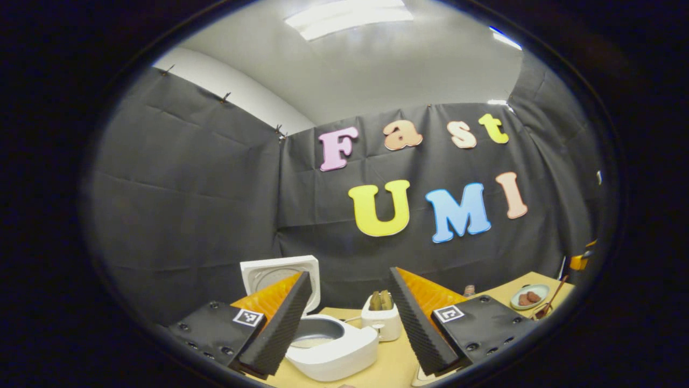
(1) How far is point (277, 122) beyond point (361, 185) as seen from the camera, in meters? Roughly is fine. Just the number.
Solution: 1.18
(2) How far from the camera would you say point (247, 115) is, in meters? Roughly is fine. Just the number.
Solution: 1.02
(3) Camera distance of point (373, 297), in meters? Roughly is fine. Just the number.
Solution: 0.56
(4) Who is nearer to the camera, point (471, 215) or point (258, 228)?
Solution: point (471, 215)
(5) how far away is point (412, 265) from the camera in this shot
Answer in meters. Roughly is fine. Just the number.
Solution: 0.80
